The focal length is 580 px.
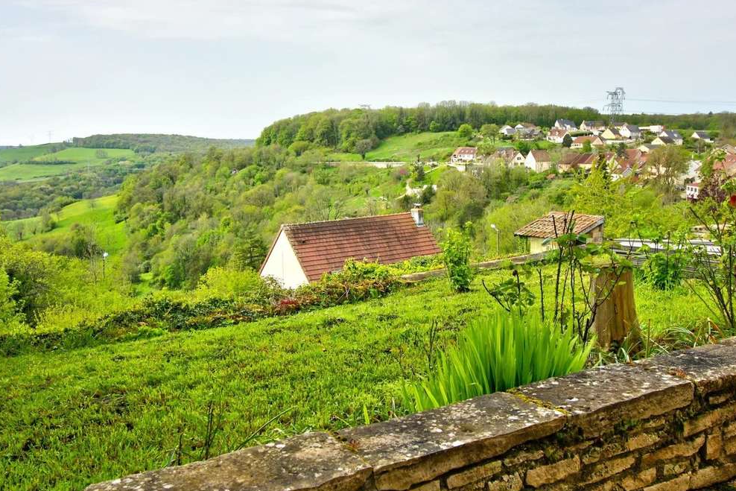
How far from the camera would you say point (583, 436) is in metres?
2.20

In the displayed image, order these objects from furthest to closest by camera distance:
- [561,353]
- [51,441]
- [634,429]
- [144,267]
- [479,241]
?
[144,267] → [479,241] → [51,441] → [561,353] → [634,429]

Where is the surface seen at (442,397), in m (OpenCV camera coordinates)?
(0.35, 0.72, 2.76)

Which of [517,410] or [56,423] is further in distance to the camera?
[56,423]

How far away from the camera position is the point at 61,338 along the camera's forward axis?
9.14m

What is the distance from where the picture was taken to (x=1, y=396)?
5.82 meters

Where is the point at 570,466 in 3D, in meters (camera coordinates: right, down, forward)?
(0.77, 0.83, 2.19)

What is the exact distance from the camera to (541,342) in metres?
2.82

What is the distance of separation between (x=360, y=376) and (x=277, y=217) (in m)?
58.1

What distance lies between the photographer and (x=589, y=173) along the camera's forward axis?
26914mm

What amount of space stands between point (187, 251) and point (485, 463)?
59858 millimetres

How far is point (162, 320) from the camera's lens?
34.0 ft

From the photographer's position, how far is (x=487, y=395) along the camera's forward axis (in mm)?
2431

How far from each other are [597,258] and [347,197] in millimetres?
62725

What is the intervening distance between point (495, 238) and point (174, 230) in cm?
4495

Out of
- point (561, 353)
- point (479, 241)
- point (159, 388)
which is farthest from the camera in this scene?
point (479, 241)

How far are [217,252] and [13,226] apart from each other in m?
29.1

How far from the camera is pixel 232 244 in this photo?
55786 mm

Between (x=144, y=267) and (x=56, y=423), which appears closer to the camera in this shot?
(x=56, y=423)

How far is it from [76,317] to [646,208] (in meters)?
23.9

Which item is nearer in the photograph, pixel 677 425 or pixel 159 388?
pixel 677 425

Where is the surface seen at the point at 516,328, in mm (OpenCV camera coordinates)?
(729, 405, 2834)

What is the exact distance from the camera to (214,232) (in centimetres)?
6238
